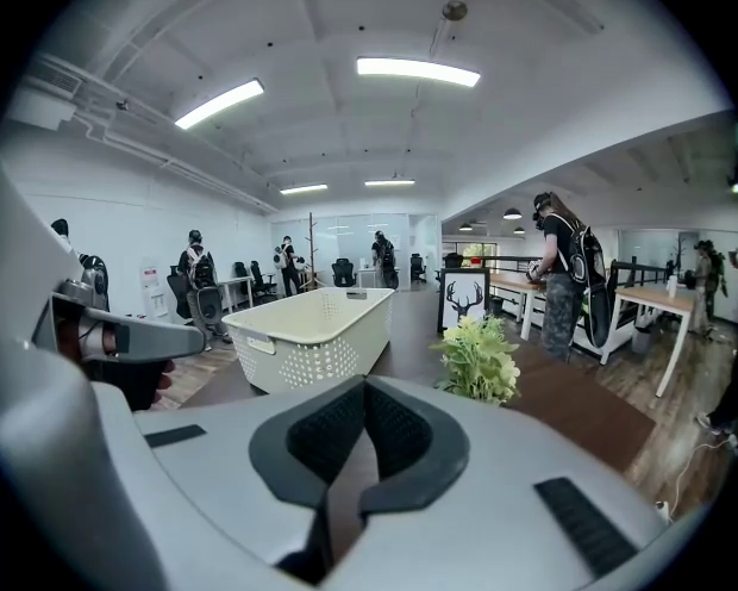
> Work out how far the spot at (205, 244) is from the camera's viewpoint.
2.91 m
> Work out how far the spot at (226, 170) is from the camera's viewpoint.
2.88 m
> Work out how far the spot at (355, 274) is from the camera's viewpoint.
4.81 m
